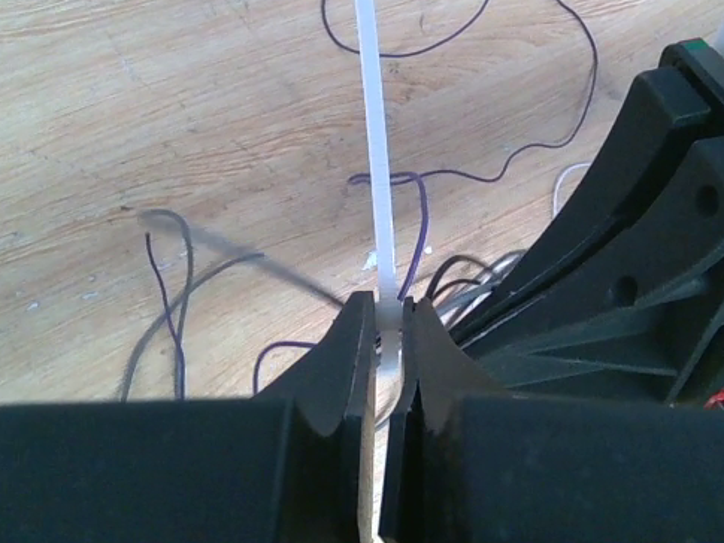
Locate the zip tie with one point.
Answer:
(379,154)

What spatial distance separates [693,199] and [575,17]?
0.35 metres

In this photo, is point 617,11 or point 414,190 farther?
point 617,11

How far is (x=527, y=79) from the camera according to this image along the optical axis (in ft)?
1.32

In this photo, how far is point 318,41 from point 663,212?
0.950 feet

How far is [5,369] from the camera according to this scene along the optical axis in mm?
300

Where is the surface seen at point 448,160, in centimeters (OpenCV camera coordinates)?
(5.7, -7.3, 37.6)

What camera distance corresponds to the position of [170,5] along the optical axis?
14.14 inches

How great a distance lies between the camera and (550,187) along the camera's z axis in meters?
0.39

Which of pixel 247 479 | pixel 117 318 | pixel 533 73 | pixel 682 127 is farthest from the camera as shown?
pixel 533 73

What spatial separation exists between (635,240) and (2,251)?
30.5cm

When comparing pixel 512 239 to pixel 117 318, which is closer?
pixel 117 318

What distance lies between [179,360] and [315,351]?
234 mm

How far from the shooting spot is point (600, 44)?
42.2cm

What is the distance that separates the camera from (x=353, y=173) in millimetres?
360

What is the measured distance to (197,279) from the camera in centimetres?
32.8

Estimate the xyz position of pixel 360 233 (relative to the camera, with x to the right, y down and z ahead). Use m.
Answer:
(0.000, -0.023, 0.353)

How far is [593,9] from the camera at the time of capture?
427mm
